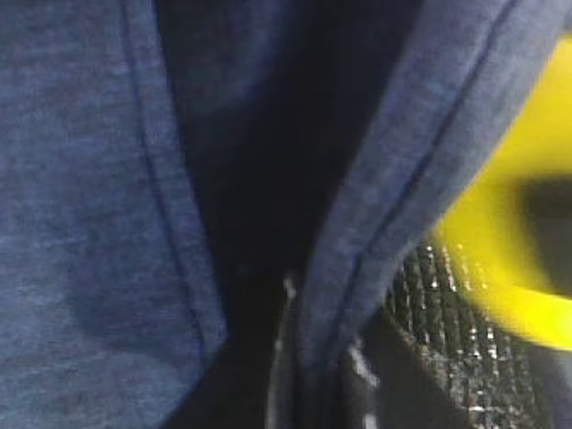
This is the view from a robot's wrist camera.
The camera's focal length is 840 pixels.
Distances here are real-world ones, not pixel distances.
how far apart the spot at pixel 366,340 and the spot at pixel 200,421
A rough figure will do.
1in
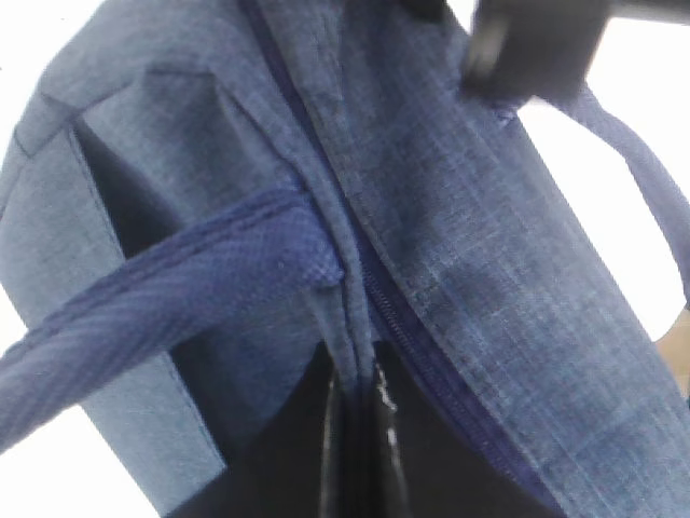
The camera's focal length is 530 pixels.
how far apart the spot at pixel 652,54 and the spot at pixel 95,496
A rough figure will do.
18in
